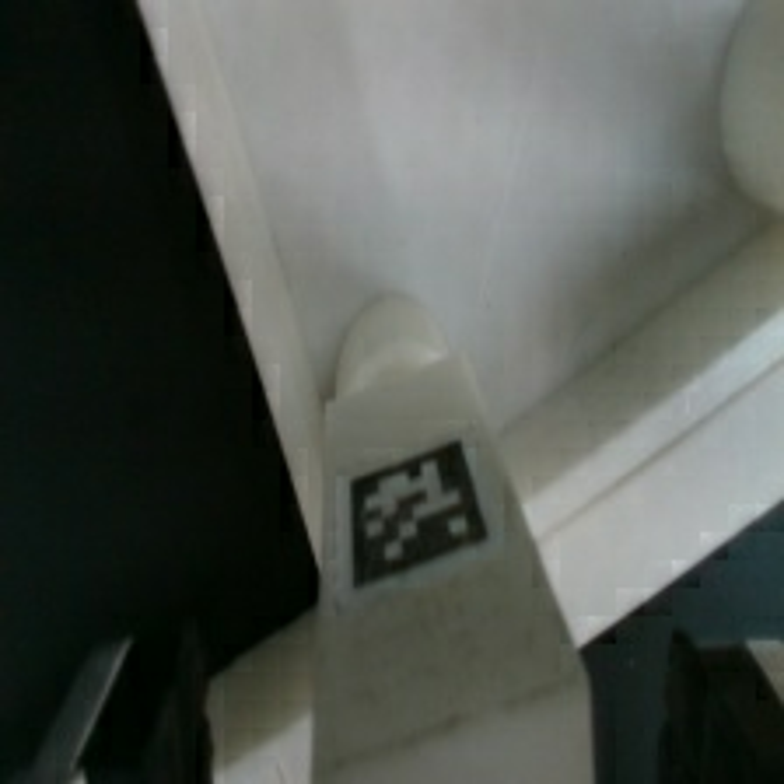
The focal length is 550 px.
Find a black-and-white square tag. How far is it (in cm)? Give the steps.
Location: (421, 509)
Edges: (351, 535), (472, 490)
Size in pixels = √((472 - 351)² + (535 - 490)²) = 129 px
Actual size ≈ 2.0 cm
Distance from the camera = focal length × actual size / size in pixels = 550 × 2.0 / 129 = 8.5 cm
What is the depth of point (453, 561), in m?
0.081
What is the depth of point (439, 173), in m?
0.145
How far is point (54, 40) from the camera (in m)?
0.132
